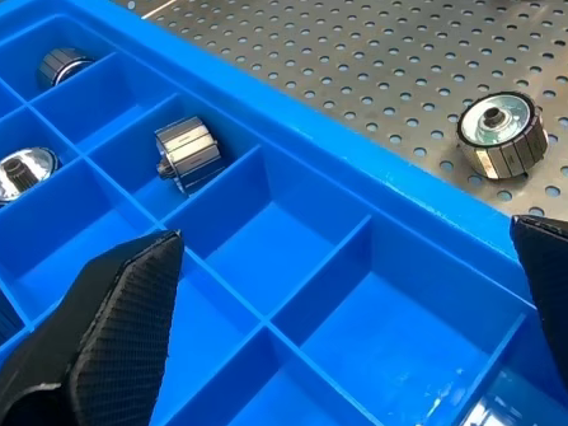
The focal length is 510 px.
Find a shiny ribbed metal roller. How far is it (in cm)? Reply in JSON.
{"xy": [500, 130], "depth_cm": 24.1}
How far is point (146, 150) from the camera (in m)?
0.24
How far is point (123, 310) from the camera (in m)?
0.07
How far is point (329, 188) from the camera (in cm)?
18.7
